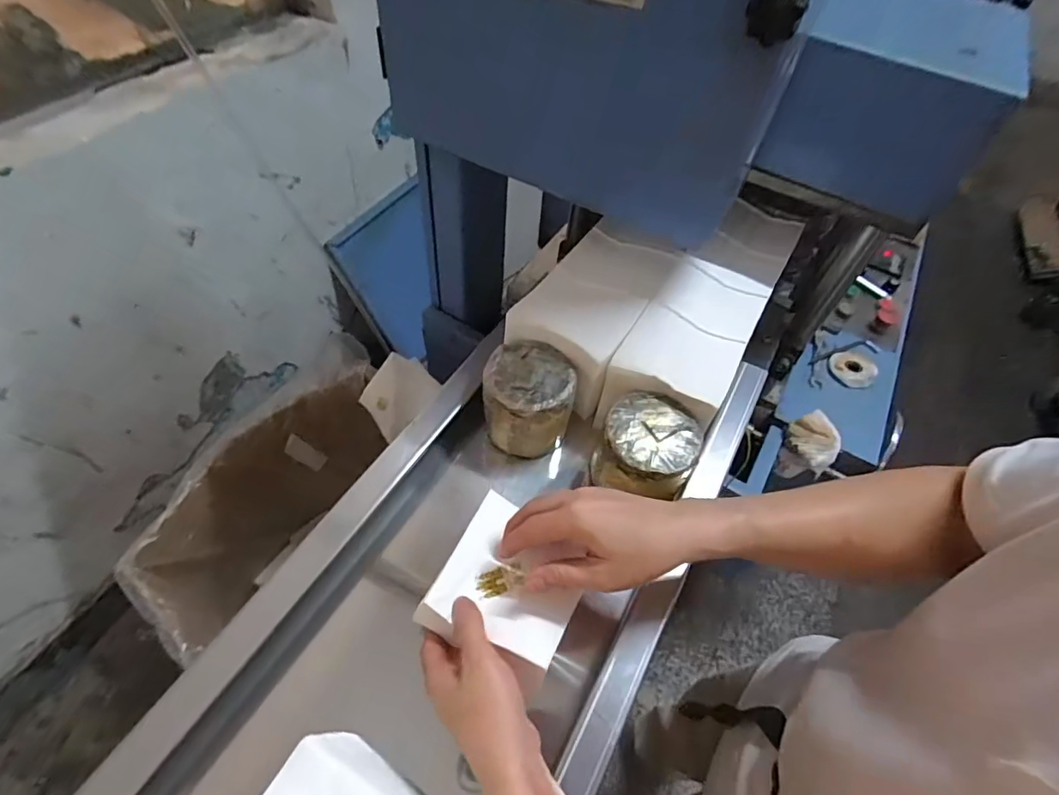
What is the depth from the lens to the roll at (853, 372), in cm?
89.9
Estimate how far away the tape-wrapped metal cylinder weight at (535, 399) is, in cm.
57.1
